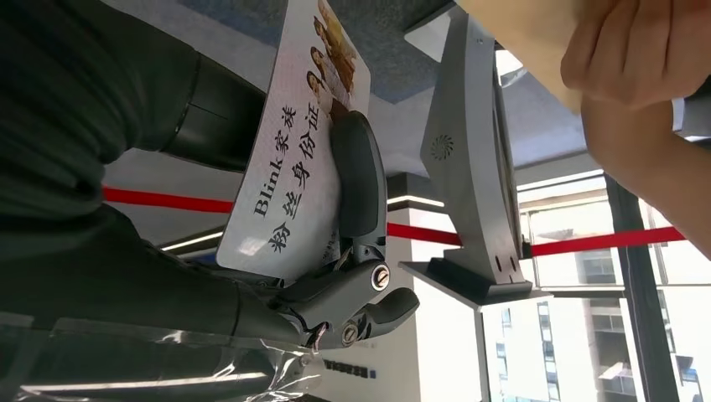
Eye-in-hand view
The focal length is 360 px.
Of the spot at [571, 18] and the spot at [456, 28], which has the smaller depth? Answer in JSON.
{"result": "spot at [571, 18]"}
dist the spot at [571, 18] to the spot at [545, 26]? In centimetres, please. Answer in JSON.
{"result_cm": 2}
Give me the range from the camera to the spot at [520, 37]. In centimetres, please. Answer in JSON.
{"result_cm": 32}
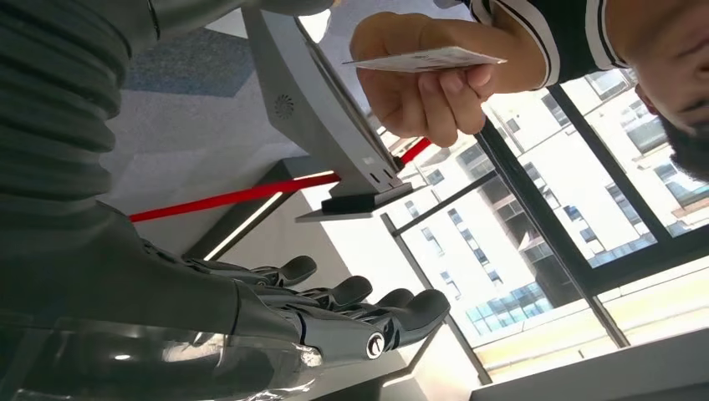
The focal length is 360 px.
Give me the range from the camera to the spot at [126, 118]. In centimetres, please. Answer in JSON.
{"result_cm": 173}
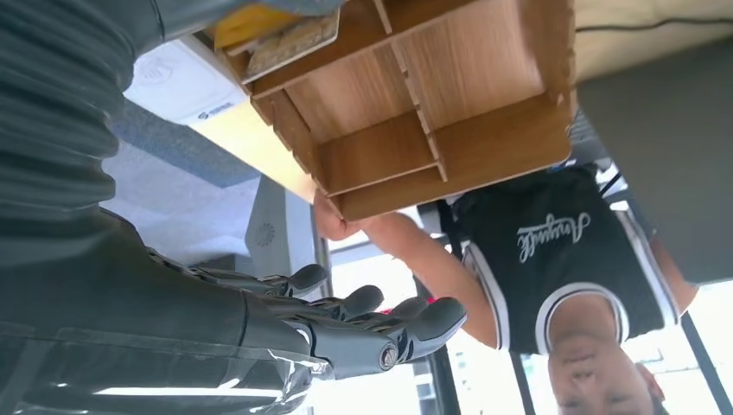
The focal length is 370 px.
Give me the range from the camera to the spot at [369, 24]. In centimetres, please. Answer in JSON.
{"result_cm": 23}
